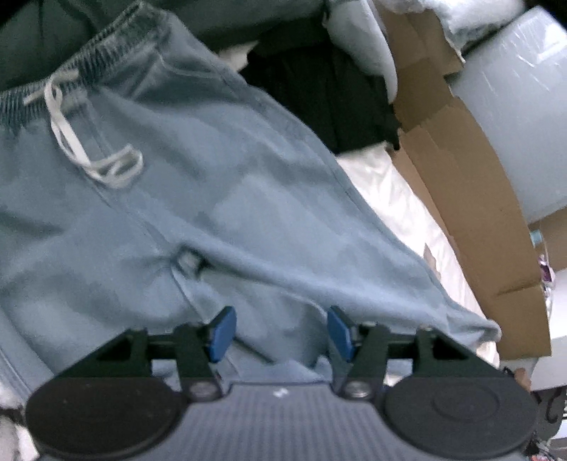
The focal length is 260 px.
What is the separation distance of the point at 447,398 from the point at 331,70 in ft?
1.017

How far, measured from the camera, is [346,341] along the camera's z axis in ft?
0.313

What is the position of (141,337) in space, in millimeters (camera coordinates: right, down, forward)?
(-52, 36, 79)

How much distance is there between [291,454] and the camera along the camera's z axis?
3.7 cm

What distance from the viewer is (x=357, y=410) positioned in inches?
1.88

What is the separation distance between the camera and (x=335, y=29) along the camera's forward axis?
220 millimetres

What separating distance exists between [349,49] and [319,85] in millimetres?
61

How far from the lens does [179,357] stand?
0.070 metres

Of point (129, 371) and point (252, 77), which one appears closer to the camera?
point (129, 371)

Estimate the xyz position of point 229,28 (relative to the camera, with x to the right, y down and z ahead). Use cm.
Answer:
(-6.2, -22.6, 21.5)

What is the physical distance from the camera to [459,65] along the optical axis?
22.9 cm

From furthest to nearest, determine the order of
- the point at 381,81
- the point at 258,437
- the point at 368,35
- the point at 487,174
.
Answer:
the point at 487,174 → the point at 381,81 → the point at 368,35 → the point at 258,437

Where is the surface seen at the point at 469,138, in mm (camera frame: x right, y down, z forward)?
(283, -151, 311)

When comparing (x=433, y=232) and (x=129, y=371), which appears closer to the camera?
(x=129, y=371)

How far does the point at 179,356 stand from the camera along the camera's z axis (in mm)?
71

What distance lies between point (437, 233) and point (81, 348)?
0.594 metres

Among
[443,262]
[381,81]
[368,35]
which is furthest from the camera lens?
[443,262]

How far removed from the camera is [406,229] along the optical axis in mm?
418

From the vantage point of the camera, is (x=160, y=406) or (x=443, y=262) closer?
(x=160, y=406)

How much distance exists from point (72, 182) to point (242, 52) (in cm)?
22.7

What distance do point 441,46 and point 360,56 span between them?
11.1cm

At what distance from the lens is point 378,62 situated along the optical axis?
0.246 m

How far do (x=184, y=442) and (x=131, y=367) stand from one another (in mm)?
33
